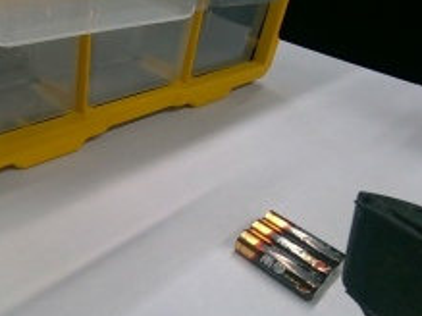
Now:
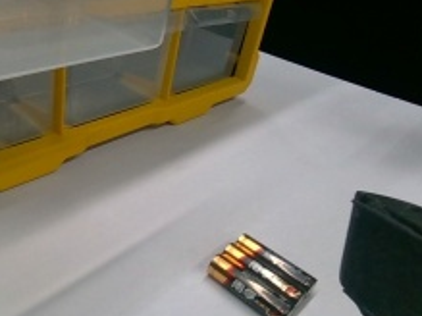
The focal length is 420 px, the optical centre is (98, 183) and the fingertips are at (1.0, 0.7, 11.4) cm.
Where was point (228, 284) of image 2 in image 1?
[257, 259]
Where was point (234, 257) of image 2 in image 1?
[261, 232]
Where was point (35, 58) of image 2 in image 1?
[72, 24]
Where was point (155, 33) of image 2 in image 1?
[185, 3]
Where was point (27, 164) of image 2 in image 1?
[50, 142]
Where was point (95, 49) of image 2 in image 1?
[127, 17]
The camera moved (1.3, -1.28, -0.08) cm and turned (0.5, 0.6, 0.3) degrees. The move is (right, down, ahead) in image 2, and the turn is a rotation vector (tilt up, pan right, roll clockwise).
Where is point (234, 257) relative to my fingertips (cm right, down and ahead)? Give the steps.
Same point in image 1: (261, 232)
Lens distortion: small
With the camera's turn undone = (261, 232) rotated by (-0.5, -0.6, -0.3) degrees = (256, 235)
Parallax in x = 256 - 234 = 22 px
Pixels from centre = 256 - 98 = 158 px
Depth = (focal length · move right - pixels from centre · move ahead) / parallax = (420 · 1.3 - 158 · (-0.08)) / 22 = (546 - (-12.64)) / 22 = 558.64 / 22 = 25.4 cm
Right of the camera = (x - centre x) · depth / focal length = (234 - 98) · 25.4 / 420 = 8.2 cm
Down from the camera = (y - centre y) · depth / focal length = (257 - 183) · 25.4 / 420 = 4.5 cm
Offset = (right, down, depth) - fingertips = (8.2, 4.5, 25.4) - (1.0, 0.7, 11.4) = (7.2, 3.8, 14.0) cm
Between the fingers? no
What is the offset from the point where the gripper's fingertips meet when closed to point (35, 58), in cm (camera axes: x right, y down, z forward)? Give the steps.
Same point in image 1: (72, 24)
Lens distortion: small
With the camera's turn undone = (72, 24) rotated by (-0.5, -0.6, -0.3) degrees = (67, 28)
Parallax in x = 67 - 35 = 32 px
Pixels from centre = 67 - 98 = -31 px
Depth = (focal length · move right - pixels from centre · move ahead) / parallax = (420 · 1.3 - (-31) · (-0.08)) / 32 = (546 - 2.48) / 32 = 543.52 / 32 = 17.0 cm
Right of the camera = (x - centre x) · depth / focal length = (35 - 98) · 17.0 / 420 = -2.5 cm
Down from the camera = (y - centre y) · depth / focal length = (58 - 183) · 17.0 / 420 = -5.1 cm
Offset = (right, down, depth) - fingertips = (-2.5, -5.1, 17.0) - (1.0, 0.7, 11.4) = (-3.5, -5.8, 5.6) cm
Between the fingers? no
